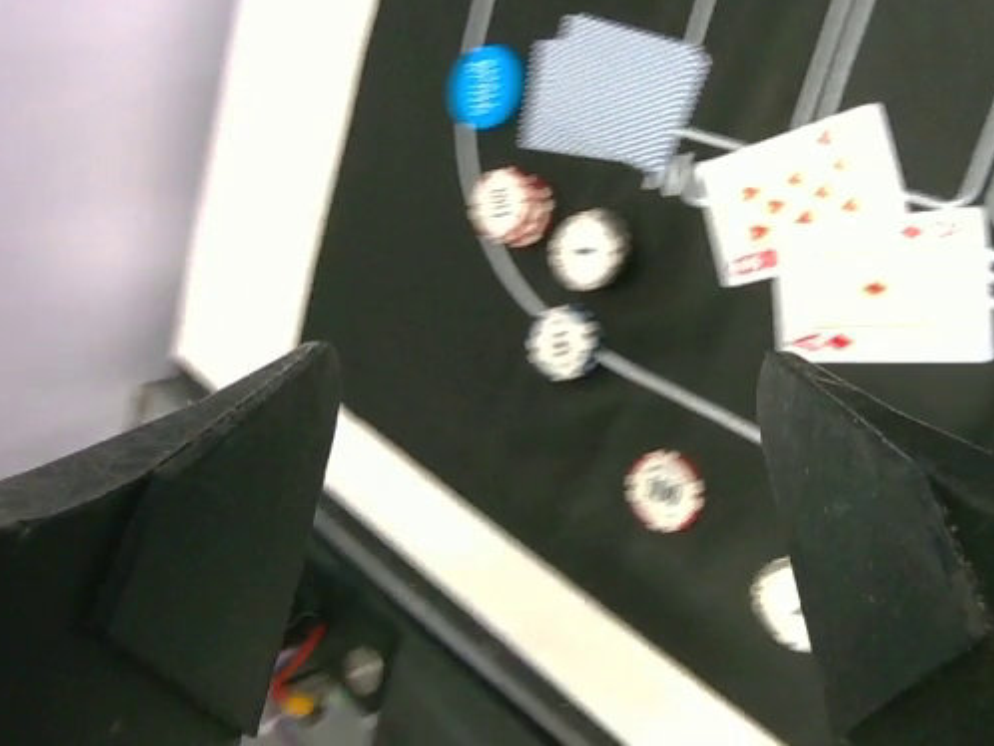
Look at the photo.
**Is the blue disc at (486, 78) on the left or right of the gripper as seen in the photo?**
left

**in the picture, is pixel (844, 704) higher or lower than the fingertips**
lower

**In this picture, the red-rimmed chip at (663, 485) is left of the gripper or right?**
right

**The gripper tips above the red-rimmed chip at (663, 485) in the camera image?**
yes

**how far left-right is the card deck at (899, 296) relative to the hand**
right by 14.5 centimetres

